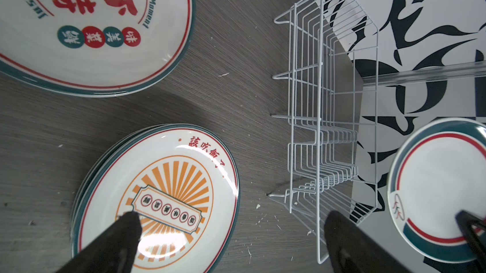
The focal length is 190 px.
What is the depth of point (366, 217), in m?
0.691
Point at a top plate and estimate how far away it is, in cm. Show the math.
Pixel: (444, 170)
Edges: (443, 118), (443, 261)
Apparent size = 261 - 118 = 143 px
Actual size ≈ 18.3 cm
Distance from the camera = focal length × actual size / apparent size = 190 × 18.3 / 143 = 24.3 cm
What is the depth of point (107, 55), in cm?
18.0
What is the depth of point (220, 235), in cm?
25.3
